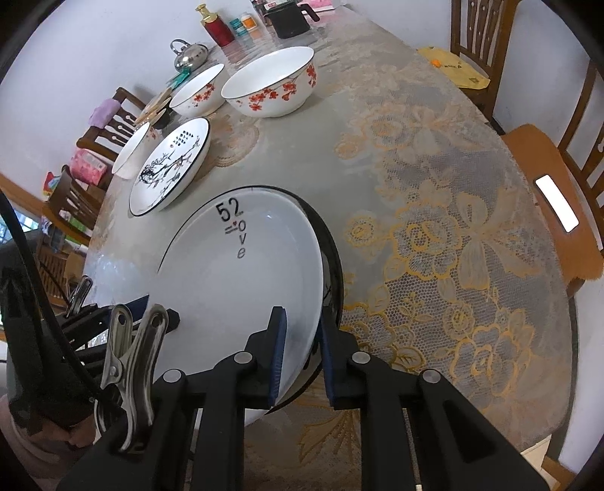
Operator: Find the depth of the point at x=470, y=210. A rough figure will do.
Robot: Approximately 14 cm
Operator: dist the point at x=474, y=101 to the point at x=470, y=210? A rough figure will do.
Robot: Approximately 89 cm
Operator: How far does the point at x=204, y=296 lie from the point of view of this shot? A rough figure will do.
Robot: Approximately 17 cm
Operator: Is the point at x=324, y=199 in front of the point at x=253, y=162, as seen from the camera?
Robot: Yes
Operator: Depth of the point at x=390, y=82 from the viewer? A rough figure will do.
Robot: Approximately 22 cm
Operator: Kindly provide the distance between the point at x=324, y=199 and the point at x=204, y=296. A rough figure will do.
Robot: Approximately 13 cm
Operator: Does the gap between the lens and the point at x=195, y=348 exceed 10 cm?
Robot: Yes
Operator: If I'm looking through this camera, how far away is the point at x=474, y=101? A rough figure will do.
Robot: Approximately 57 cm
